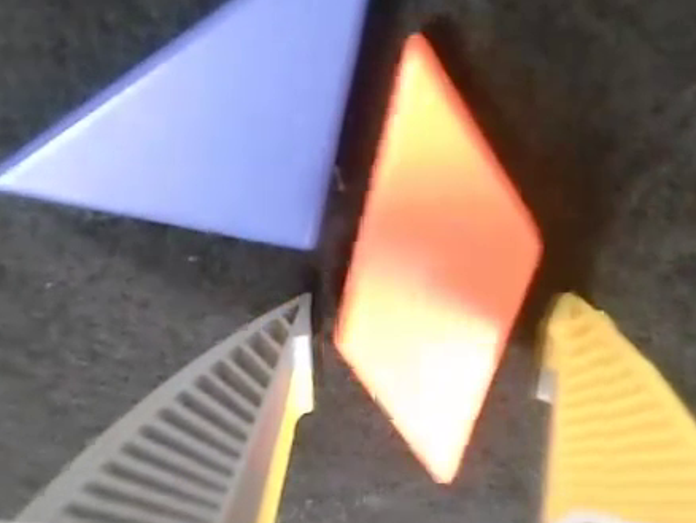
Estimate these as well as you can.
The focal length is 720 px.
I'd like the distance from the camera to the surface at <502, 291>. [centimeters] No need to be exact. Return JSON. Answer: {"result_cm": 12}
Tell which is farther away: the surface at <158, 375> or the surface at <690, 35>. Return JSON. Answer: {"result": "surface at <158, 375>"}
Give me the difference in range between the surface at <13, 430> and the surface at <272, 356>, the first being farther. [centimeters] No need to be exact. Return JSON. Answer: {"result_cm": 3}
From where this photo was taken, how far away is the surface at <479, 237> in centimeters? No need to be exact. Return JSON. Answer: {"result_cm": 11}
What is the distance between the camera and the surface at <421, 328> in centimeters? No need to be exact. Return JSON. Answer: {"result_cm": 12}
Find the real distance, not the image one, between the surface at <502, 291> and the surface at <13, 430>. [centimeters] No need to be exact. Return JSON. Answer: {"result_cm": 10}
